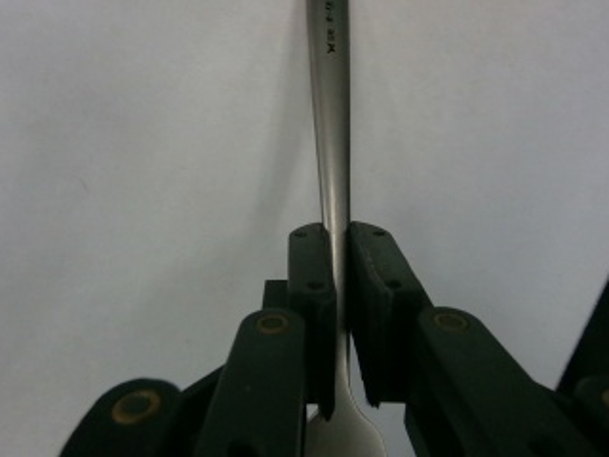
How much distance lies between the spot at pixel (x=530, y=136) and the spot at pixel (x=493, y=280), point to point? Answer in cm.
5.0 cm

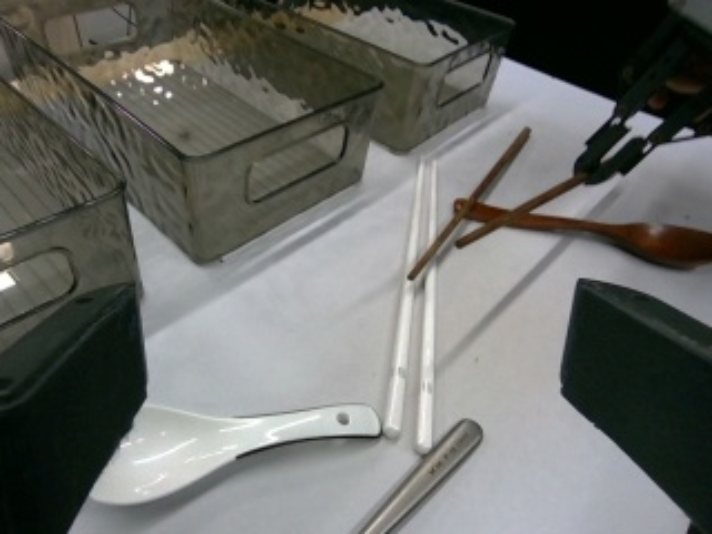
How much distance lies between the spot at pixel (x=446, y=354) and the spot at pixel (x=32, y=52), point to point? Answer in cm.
33.4 cm

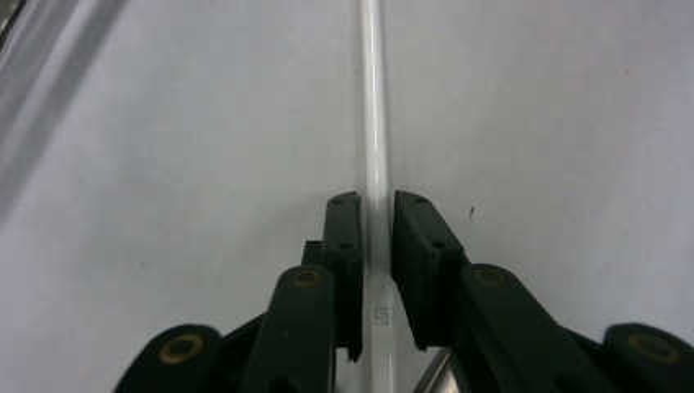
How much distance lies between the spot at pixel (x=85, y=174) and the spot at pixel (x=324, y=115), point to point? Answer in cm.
7.6 cm

